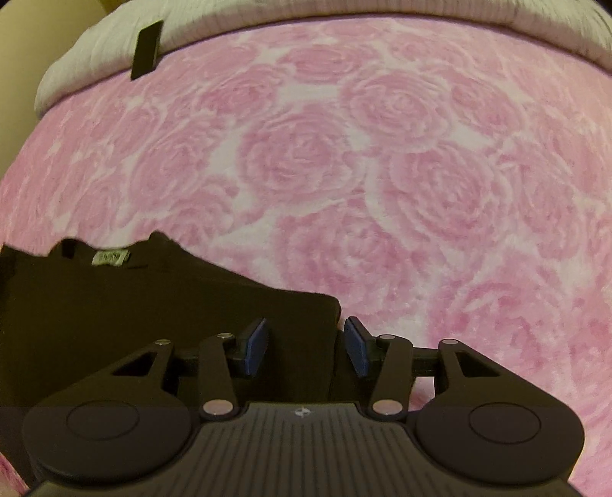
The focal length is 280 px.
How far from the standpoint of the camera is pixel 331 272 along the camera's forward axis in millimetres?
203

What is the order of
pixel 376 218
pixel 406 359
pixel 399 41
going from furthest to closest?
pixel 399 41
pixel 376 218
pixel 406 359

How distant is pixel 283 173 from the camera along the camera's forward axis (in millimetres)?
250

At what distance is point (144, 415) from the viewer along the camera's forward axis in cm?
4.7

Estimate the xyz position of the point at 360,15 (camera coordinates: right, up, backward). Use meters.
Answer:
(0.117, 0.466, -0.392)

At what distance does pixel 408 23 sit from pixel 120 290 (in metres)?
0.589

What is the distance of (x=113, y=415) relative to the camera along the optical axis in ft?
0.146

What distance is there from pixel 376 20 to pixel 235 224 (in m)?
0.474

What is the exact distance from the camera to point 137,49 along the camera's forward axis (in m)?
0.456

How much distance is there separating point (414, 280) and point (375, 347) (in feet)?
0.351

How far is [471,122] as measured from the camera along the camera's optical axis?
9.32 inches

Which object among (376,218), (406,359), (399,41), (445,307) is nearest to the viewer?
(406,359)

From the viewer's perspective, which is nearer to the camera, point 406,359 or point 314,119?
point 406,359

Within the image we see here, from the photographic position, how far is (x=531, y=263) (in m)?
0.168

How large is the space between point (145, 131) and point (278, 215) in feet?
0.913

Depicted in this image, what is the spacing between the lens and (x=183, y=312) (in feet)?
0.563

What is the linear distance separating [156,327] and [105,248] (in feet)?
0.479

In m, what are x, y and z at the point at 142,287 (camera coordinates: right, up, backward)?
(-0.116, -0.024, -0.184)

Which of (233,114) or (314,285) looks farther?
(233,114)

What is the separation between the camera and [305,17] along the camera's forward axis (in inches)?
16.49

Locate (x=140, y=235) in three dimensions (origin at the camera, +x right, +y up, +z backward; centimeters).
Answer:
(-16.2, 2.0, -25.3)

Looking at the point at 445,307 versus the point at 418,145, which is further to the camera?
the point at 418,145

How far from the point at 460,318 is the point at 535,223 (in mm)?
118
